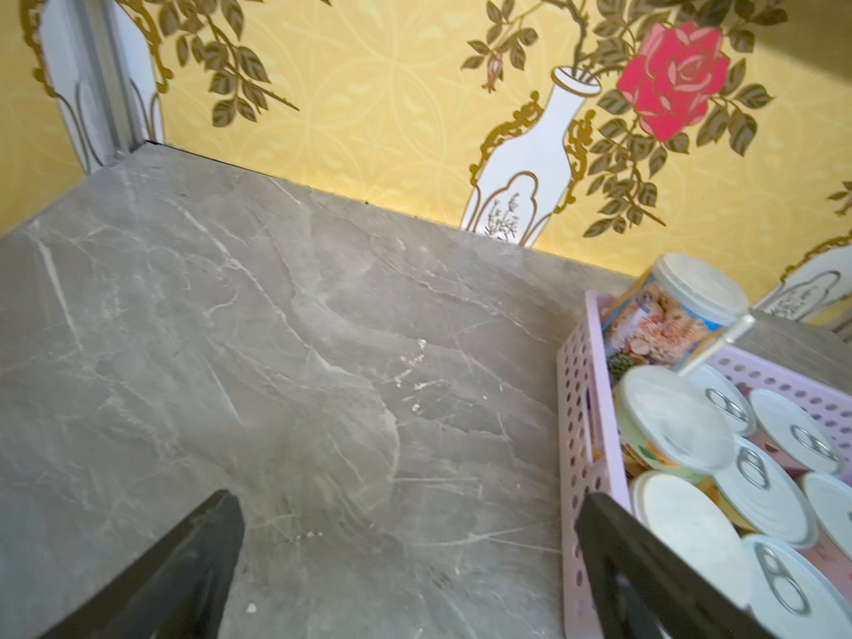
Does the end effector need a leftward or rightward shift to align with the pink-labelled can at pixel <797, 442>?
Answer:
right
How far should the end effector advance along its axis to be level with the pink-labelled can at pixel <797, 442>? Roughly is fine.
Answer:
6 inches
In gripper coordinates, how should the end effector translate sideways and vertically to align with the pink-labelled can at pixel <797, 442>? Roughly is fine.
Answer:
right 13 inches, down 5 inches
